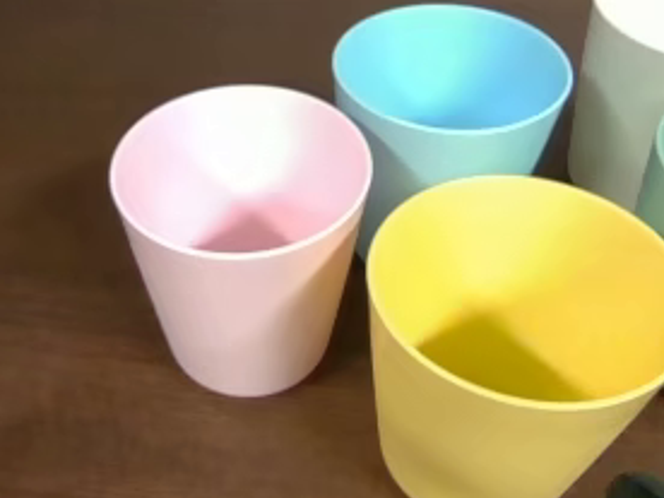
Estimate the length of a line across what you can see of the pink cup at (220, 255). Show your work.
Actual size ≈ 9.8 cm
Endpoints: (191, 375), (261, 88)
Apparent size = √((261 − 191)² + (375 − 88)²) = 295 px
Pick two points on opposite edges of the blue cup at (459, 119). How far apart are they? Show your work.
Actual size ≈ 6.7 cm
Endpoints: (363, 133), (561, 106)
Apparent size = √((561 − 363)² + (133 − 106)²) = 200 px
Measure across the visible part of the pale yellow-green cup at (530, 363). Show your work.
Actual size ≈ 7.4 cm
Endpoints: (382, 223), (611, 440)
Apparent size = √((611 − 382)² + (440 − 223)²) = 315 px
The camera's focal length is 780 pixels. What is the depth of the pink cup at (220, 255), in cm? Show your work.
Depth = focal length × actual size / apparent size = 780 × 9.8 / 295 = 25.9 cm
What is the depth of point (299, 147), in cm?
25.7
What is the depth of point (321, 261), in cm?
21.4
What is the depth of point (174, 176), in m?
0.26
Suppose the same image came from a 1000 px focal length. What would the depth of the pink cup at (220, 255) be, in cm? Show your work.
Depth = focal length × actual size / apparent size = 1000 × 9.8 / 295 = 33.2 cm
